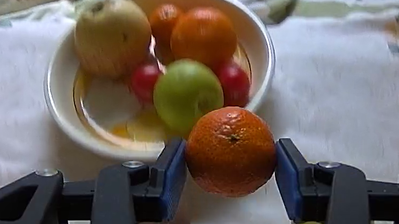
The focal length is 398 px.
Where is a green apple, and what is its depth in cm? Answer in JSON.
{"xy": [188, 94], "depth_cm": 27.9}
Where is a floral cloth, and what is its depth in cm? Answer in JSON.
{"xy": [355, 72], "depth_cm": 35.1}
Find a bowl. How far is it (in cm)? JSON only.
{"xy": [63, 109], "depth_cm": 29.9}
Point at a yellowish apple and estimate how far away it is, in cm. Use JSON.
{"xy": [114, 38], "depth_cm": 31.7}
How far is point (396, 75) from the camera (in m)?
0.34
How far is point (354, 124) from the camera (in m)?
0.31
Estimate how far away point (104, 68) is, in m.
0.33
